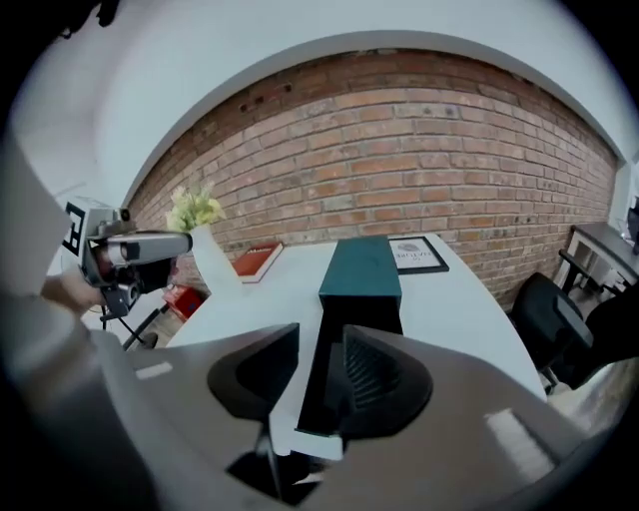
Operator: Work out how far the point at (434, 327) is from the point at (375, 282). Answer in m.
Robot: 0.141 m
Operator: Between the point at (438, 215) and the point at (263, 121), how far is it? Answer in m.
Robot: 0.755 m
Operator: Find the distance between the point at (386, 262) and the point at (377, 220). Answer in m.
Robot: 0.280 m
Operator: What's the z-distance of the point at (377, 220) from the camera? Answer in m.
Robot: 0.546 m
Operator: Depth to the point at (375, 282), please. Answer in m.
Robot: 0.270 m
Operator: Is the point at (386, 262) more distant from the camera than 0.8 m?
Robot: nope
